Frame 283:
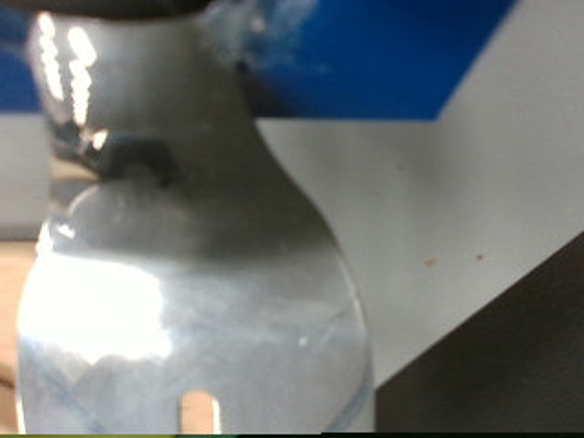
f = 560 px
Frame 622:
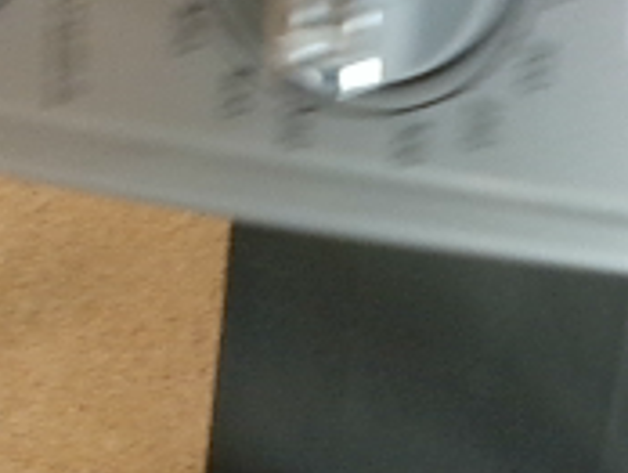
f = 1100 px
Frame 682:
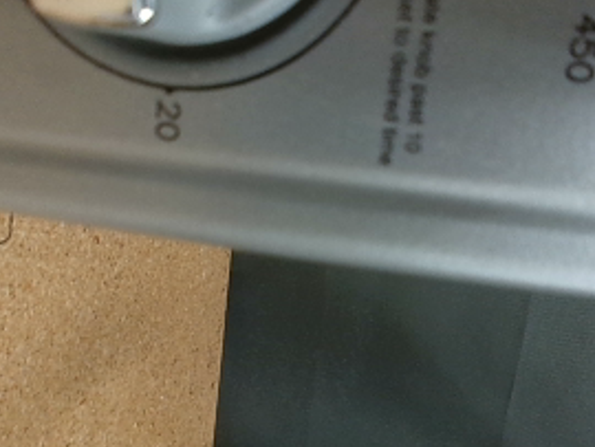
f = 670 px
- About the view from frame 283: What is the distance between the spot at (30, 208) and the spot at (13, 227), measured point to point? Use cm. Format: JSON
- {"value_cm": 0.8}
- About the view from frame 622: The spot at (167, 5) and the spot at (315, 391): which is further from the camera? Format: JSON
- {"value": "spot at (315, 391)"}
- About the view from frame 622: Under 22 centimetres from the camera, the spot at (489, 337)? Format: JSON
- {"value": false}
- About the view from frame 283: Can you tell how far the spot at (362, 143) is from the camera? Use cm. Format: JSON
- {"value_cm": 13.6}
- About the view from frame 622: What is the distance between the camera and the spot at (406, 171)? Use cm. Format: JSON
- {"value_cm": 13.8}
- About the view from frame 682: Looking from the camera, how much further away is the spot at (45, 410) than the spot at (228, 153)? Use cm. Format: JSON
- {"value_cm": 19.8}
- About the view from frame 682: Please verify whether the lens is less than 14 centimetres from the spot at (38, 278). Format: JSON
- {"value": false}
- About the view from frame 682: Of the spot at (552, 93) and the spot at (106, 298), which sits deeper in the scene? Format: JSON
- {"value": "spot at (106, 298)"}
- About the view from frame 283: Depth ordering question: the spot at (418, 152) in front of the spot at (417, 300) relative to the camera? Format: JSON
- {"value": true}
